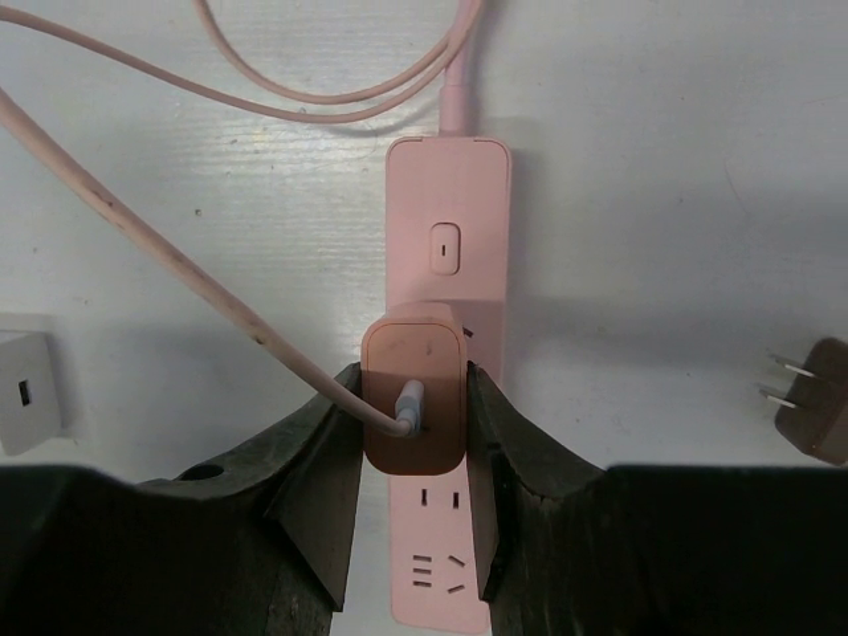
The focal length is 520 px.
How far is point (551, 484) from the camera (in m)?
0.069
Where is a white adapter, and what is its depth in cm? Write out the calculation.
Pixel: (31, 418)
Edges: (30, 333), (30, 448)
Span in the image = 448 − 333 = 115 px
Actual span ≈ 5.5 cm
Depth = focal length × actual span ÷ span in the image = 520 × 5.5 ÷ 115 = 24.9 cm
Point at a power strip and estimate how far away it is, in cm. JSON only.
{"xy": [448, 184], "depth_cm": 17.7}
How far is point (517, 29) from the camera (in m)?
0.187
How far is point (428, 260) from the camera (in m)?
0.184
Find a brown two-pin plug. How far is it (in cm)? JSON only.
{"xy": [811, 418], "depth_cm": 18.5}
